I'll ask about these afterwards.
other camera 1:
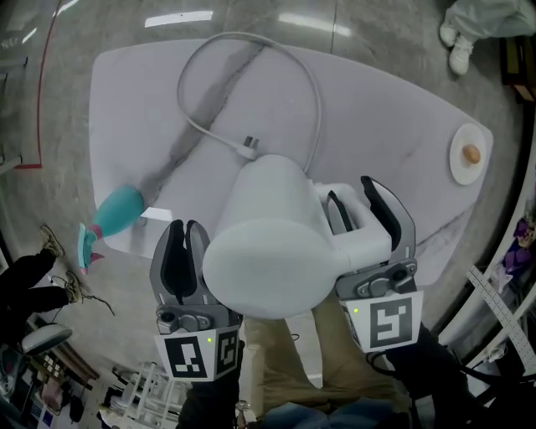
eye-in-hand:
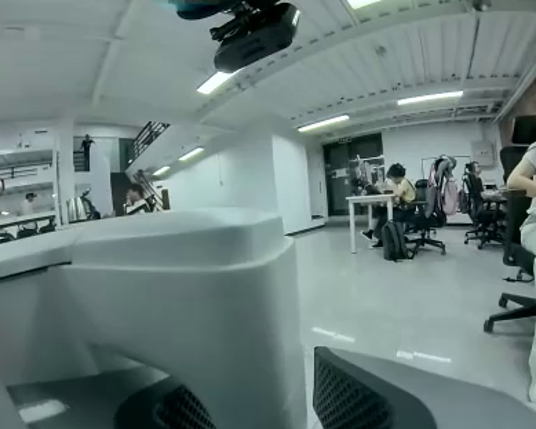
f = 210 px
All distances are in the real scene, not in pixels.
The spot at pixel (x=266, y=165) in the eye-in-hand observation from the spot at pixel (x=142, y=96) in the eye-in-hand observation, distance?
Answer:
267 cm
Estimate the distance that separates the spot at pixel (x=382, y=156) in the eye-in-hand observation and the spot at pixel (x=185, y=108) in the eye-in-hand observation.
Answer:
444 cm
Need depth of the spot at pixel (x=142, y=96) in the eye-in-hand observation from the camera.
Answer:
313 cm
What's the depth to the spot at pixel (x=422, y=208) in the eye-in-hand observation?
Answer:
221 cm
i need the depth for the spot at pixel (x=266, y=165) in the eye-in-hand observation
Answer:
453 cm
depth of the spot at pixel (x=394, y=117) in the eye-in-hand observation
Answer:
429 cm
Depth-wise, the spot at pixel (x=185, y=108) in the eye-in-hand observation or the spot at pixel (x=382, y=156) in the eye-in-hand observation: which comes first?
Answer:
The spot at pixel (x=185, y=108) in the eye-in-hand observation
